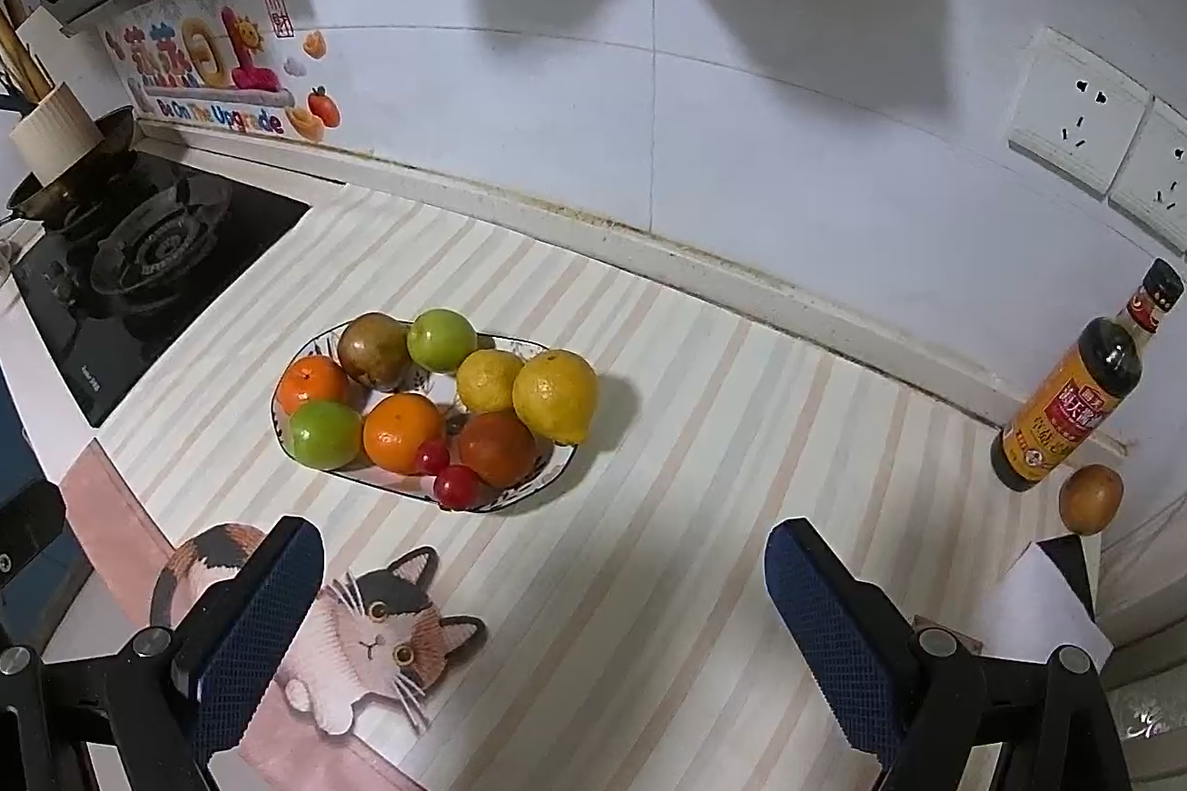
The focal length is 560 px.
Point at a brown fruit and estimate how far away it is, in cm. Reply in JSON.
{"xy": [498, 447], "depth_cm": 38.7}
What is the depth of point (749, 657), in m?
0.33
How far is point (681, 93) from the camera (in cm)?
38.4
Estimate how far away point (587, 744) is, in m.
0.31
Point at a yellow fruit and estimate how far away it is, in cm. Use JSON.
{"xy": [553, 393], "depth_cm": 38.4}
